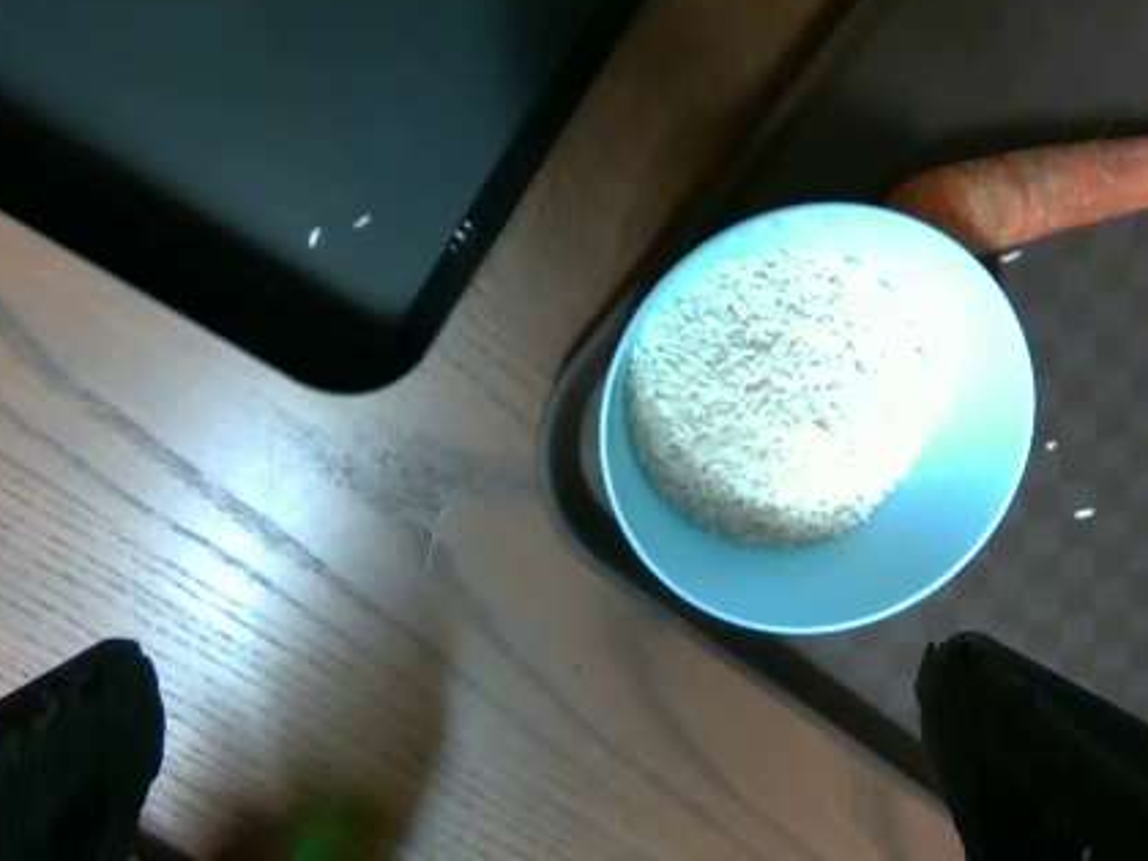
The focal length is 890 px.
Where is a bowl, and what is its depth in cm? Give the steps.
Pixel: (829, 586)
Edges: (617, 517), (1016, 318)
Size in pixels = sqrt((1016 - 617)^2 + (517 - 318)^2) = 446 px
True size: about 12.0 cm
Distance from the camera = focal length * true size / size in pixels = 890 * 12.0 / 446 = 23.9 cm
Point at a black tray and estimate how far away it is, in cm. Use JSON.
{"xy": [1094, 4], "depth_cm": 26.6}
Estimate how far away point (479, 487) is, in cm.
28.8
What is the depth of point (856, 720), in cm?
30.9
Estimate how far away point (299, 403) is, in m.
0.280
